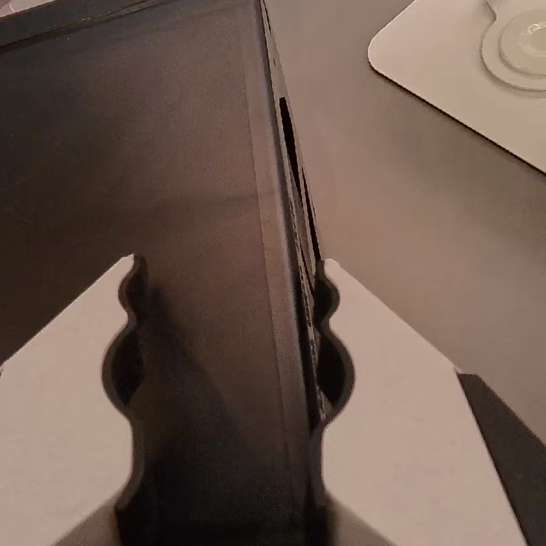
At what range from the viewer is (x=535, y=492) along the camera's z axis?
2.87 inches

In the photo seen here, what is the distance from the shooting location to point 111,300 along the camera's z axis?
10.8cm

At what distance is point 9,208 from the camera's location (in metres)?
0.18

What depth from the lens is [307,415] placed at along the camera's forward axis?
12.8 centimetres

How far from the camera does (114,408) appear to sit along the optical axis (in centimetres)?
8.1

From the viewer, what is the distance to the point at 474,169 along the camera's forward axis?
1.306 ft

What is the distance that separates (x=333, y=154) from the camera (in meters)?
0.43
